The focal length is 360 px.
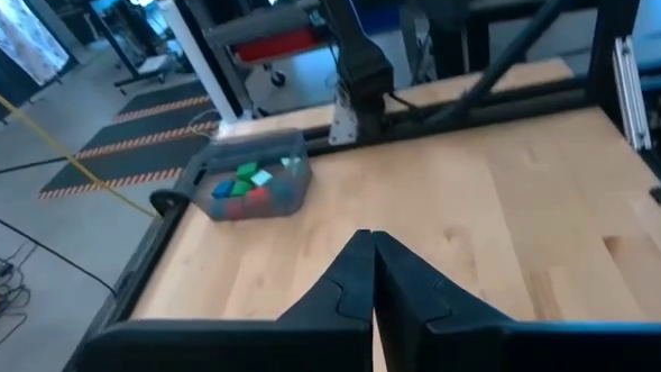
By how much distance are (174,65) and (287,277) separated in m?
4.43

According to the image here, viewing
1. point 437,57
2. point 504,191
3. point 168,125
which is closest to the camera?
point 504,191

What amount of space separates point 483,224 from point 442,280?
0.43 m

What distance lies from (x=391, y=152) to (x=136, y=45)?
15.414 ft

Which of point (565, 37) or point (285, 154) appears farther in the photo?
point (565, 37)

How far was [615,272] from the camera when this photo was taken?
368 millimetres

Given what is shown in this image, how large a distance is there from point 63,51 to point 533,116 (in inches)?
264.00

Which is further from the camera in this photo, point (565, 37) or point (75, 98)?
point (75, 98)

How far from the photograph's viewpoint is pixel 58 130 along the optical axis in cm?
401.3

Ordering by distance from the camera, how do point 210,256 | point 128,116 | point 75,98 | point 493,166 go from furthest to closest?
point 75,98
point 128,116
point 210,256
point 493,166

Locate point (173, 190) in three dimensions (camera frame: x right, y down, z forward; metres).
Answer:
(-0.295, 0.009, 0.690)

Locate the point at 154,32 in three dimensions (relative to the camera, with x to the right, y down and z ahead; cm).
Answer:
(-210.4, -183.8, 437.8)

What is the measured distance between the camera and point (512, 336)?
35 millimetres

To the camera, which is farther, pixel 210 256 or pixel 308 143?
pixel 308 143

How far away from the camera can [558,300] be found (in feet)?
1.20

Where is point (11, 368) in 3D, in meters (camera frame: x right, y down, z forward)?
(-1.503, 0.859, 1.731)

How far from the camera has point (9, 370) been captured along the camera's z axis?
5.648 ft

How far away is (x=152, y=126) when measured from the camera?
328.7cm

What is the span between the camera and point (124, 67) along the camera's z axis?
494.9 cm

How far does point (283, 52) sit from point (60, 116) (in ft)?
11.72

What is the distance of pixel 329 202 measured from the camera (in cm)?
58.3

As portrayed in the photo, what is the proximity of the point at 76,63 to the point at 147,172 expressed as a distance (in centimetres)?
422.8

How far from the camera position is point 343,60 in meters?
0.56
